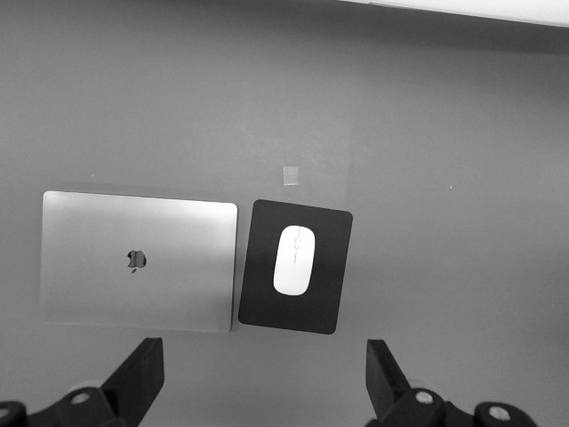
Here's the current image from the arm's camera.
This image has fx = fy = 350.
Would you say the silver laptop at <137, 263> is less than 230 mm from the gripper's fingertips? no
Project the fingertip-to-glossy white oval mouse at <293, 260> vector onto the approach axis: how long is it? 397 mm
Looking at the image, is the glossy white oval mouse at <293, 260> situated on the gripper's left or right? right
